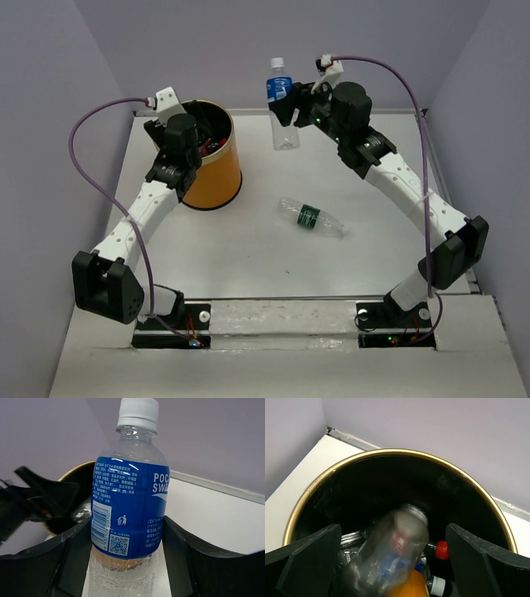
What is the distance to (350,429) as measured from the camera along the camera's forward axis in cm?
57.4

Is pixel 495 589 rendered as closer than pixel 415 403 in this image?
Yes

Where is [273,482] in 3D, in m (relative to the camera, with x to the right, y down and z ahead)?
(-0.309, -0.036, 0.473)

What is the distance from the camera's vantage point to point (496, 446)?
0.445 meters

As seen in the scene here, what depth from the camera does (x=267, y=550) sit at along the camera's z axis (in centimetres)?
38.4

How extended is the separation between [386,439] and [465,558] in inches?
19.49

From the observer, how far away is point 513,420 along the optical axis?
1.278 ft

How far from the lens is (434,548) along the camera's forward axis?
30.0cm

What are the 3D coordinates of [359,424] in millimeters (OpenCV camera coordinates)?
(-107, -205, 544)

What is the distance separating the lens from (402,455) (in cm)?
23.4

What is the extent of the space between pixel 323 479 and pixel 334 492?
0.028 metres

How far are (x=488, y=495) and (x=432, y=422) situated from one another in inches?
11.57

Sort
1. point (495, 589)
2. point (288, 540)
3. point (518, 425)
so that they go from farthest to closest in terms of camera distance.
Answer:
point (518, 425) > point (288, 540) > point (495, 589)

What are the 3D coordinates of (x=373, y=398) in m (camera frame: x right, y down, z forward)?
(-0.058, -0.238, 0.465)

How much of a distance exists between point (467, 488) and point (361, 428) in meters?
0.415

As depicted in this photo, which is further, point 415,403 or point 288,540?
point 415,403

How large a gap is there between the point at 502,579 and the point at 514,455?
1.537 feet

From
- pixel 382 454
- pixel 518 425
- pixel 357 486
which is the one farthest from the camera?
pixel 518 425

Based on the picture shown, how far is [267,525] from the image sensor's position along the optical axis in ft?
1.342

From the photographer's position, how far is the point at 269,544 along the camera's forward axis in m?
0.390

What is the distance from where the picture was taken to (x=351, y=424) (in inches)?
21.89

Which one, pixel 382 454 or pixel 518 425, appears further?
pixel 518 425

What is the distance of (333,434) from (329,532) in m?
0.534
